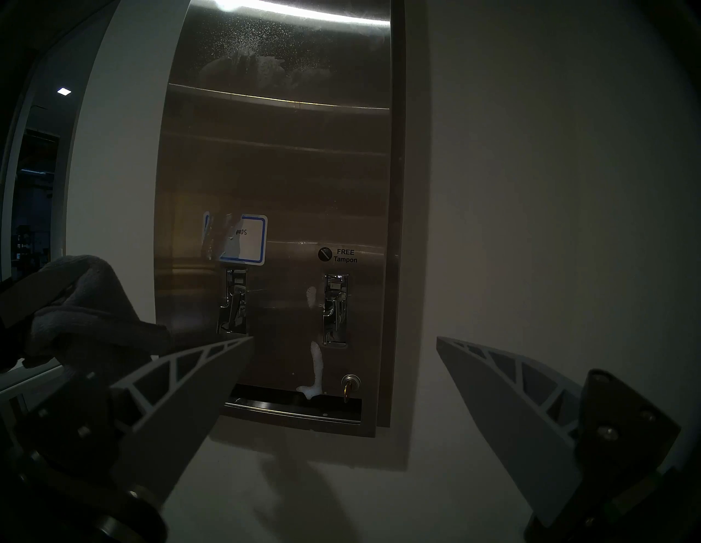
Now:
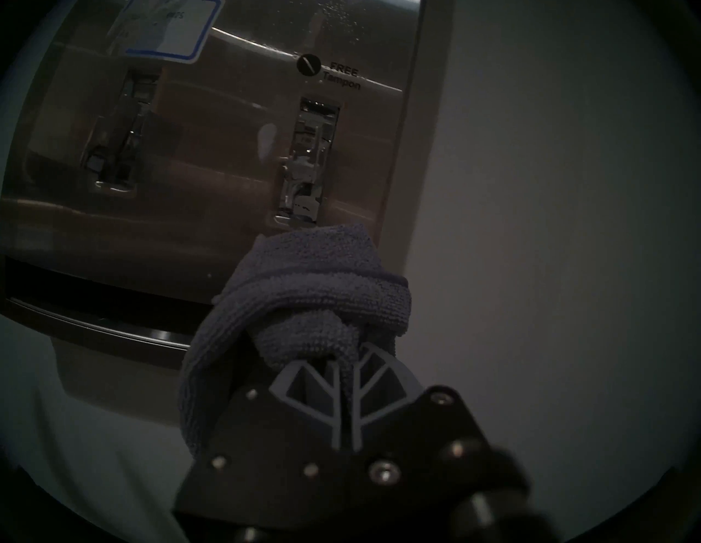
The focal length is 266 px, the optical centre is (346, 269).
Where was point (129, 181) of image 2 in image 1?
[245, 330]
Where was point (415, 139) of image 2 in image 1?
[412, 256]
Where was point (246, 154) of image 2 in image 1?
[302, 310]
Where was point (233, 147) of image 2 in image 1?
[295, 307]
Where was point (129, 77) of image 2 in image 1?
[229, 273]
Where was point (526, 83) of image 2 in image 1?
[508, 172]
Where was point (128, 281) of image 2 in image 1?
[253, 380]
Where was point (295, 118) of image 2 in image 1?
[324, 285]
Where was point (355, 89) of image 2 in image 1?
[354, 260]
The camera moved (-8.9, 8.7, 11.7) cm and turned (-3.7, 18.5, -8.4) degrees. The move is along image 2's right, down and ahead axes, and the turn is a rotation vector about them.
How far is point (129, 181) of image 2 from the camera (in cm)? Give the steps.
Match in image 1: (245, 330)
Lens distortion: too large to triangulate
Estimated depth ≈ 15.2 cm
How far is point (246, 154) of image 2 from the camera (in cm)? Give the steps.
Match in image 1: (302, 310)
Lens distortion: small
Corrected for the turn = (302, 310) rotated by (3.7, -18.5, 8.4) degrees = (201, 282)
Disparity in y = 282 − 154 = 128 px
Pixels from centre = 282 − 269 = 13 px
Depth = (focal length × move down − pixels from centre × move ahead) ÷ disparity = (266 × 8.7 − 13 × 11.7) ÷ 128 = (2314.2 − 152.1) ÷ 128 = 2162.1 ÷ 128 = 16.9 cm
